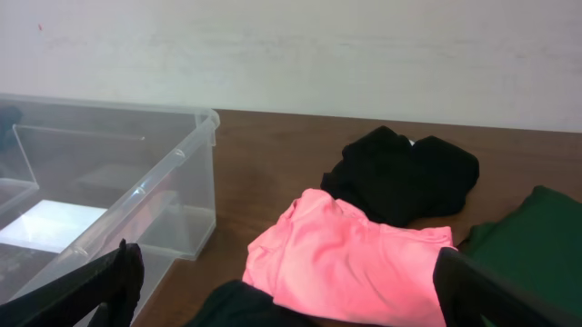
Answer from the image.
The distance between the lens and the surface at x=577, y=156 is 45 centimetres.
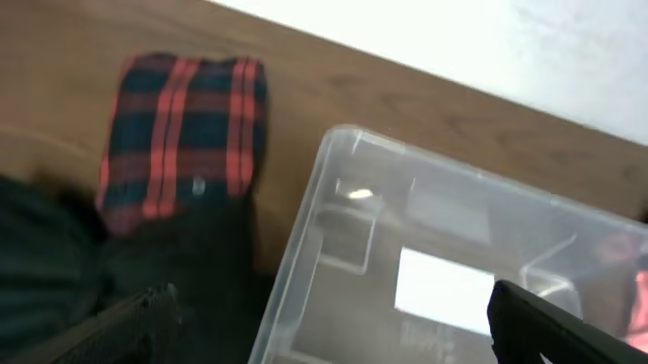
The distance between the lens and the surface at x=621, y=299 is 41 centimetres.
